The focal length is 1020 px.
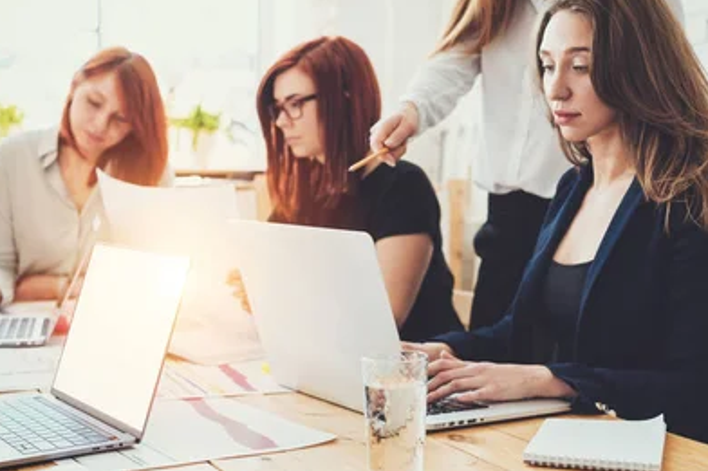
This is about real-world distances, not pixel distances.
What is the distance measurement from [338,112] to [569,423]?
3.48 feet

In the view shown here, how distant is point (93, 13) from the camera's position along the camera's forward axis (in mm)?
3420

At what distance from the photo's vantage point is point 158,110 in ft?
7.69

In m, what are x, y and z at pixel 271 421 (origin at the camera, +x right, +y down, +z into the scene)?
(-0.09, 0.21, 1.16)

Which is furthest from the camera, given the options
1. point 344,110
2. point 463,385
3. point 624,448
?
point 344,110

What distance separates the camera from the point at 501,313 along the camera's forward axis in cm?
203

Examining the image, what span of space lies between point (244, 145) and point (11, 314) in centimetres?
183

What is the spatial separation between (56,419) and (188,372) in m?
0.32

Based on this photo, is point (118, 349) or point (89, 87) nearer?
point (118, 349)

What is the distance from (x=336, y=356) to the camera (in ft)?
3.97

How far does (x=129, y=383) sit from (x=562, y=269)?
69 centimetres

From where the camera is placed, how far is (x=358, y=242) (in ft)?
3.64

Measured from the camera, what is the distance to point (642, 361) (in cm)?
136

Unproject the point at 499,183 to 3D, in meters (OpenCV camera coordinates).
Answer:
(0.29, -0.11, 2.05)

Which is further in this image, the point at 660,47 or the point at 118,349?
the point at 660,47

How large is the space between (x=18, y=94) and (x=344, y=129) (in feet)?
5.53

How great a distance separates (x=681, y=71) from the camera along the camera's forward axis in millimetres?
1414

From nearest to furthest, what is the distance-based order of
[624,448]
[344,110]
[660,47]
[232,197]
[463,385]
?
[624,448] < [463,385] < [660,47] < [232,197] < [344,110]

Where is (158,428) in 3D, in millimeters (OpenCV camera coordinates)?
(-217, 215, 1133)

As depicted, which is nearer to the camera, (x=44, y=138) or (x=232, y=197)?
(x=232, y=197)

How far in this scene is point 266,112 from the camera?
6.87 ft

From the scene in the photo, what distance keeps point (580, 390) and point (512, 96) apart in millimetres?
954

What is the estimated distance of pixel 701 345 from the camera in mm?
1241
